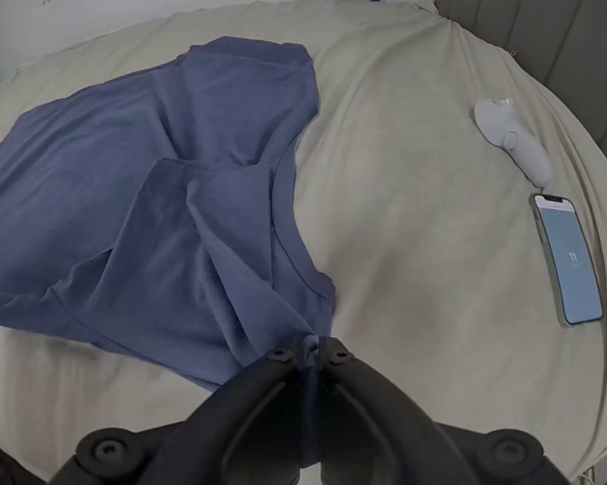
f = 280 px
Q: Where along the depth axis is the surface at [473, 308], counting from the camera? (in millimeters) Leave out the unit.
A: 181
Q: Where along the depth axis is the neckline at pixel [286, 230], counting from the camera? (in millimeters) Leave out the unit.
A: 212
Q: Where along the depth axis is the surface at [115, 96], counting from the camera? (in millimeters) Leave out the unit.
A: 303
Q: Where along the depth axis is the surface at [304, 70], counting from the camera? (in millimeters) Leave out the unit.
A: 315
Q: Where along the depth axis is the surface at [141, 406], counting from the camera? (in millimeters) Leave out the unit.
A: 153
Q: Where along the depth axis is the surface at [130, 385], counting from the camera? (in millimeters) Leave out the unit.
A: 160
